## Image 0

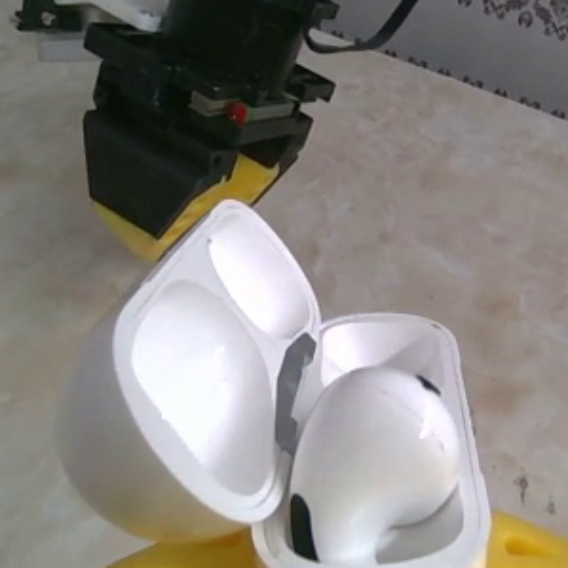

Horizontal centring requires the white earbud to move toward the left.
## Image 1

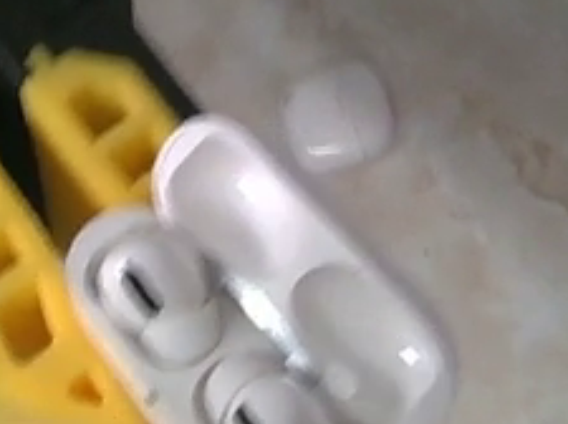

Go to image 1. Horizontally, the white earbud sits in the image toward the left.
